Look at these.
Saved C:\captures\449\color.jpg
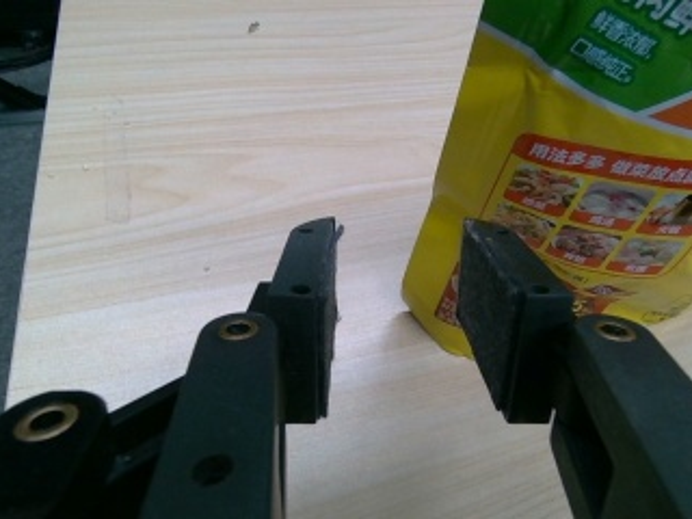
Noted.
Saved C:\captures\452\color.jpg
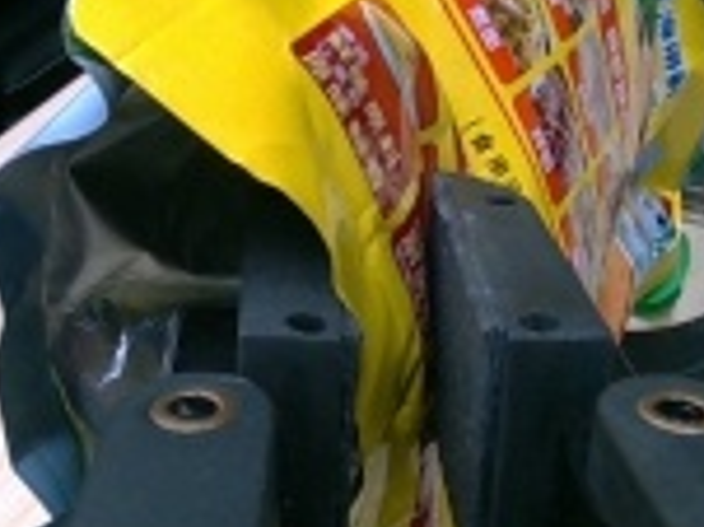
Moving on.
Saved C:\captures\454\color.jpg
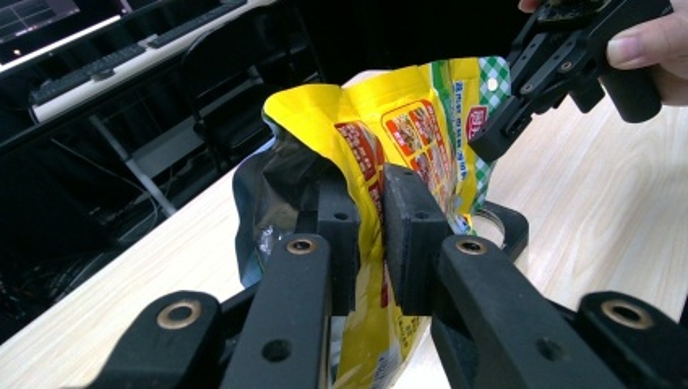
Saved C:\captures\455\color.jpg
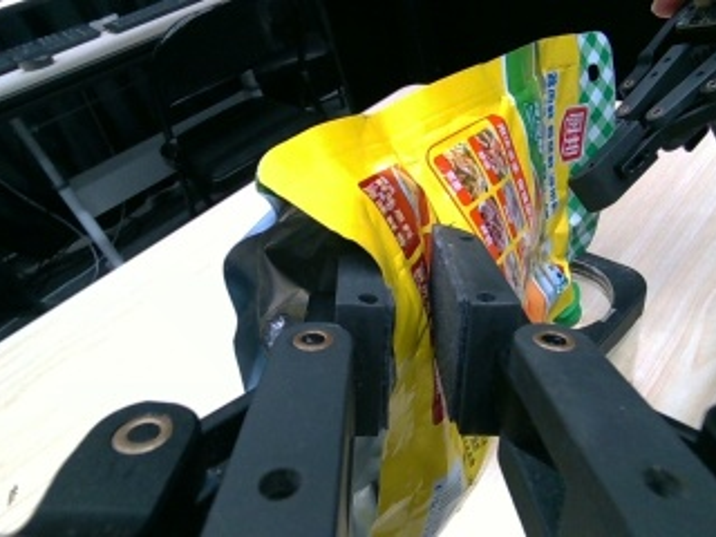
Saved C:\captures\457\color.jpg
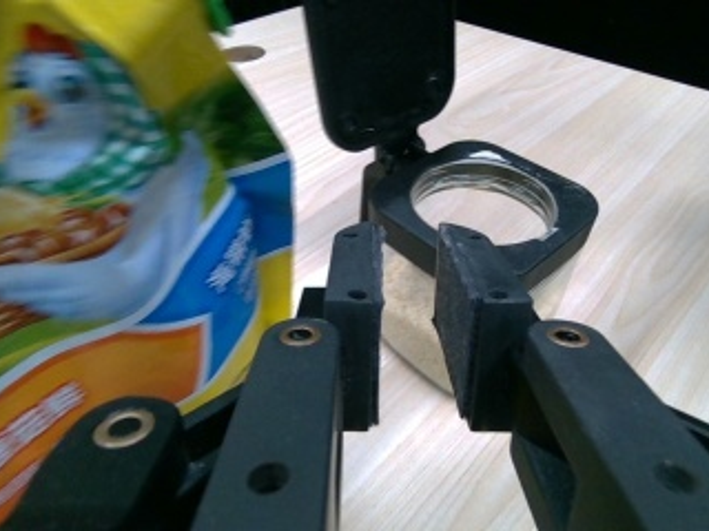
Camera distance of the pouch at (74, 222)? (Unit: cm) 7.7 cm
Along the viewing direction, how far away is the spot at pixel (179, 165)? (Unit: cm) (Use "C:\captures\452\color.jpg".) 10.2 cm
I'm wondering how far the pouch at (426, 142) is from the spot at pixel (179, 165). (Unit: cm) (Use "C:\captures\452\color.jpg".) 3.3 cm
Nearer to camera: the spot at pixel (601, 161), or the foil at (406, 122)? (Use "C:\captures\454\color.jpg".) the foil at (406, 122)
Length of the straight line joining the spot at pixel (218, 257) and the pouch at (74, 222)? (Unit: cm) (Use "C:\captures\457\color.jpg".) 3.0 cm
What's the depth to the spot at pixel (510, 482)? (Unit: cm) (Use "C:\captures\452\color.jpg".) 8.5 cm
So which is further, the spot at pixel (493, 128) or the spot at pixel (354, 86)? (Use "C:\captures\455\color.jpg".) the spot at pixel (354, 86)
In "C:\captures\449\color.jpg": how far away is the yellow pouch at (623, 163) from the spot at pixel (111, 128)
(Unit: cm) 22.0 cm
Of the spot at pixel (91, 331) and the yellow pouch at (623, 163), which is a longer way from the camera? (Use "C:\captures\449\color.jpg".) the spot at pixel (91, 331)
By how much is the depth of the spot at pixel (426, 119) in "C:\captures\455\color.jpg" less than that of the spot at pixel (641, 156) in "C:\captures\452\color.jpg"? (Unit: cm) 6.4 cm
